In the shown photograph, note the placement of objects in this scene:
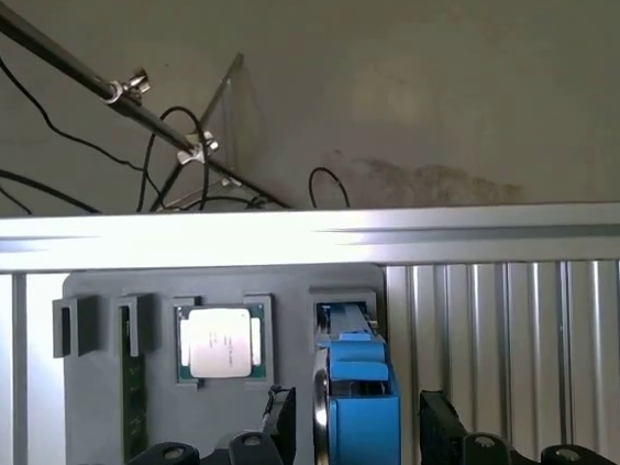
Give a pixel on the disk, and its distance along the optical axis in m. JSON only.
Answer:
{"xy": [358, 409], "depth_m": 0.121}

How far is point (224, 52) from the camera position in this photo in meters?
1.162

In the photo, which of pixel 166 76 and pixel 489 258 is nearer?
pixel 489 258

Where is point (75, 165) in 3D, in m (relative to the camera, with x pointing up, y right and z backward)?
(0.179, -0.625, -1.165)

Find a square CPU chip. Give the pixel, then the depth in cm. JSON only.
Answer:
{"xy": [217, 341], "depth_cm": 26.1}

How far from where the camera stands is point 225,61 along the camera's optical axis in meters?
1.160

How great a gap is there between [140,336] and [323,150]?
36.84 inches

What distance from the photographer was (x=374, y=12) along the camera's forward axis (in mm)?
1162

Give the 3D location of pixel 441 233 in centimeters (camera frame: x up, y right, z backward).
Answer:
(-0.1, 8.6, -28.1)

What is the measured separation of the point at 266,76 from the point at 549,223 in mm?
1005

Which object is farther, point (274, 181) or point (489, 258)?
point (274, 181)

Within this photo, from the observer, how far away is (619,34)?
1137 millimetres

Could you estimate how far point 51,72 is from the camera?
1.185 m

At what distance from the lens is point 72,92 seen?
117.8 centimetres

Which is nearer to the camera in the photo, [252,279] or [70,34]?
[252,279]

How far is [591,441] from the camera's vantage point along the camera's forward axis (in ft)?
0.895

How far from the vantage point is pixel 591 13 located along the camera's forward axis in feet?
3.755

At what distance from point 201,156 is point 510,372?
0.623 metres

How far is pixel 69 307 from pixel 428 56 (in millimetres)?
1131
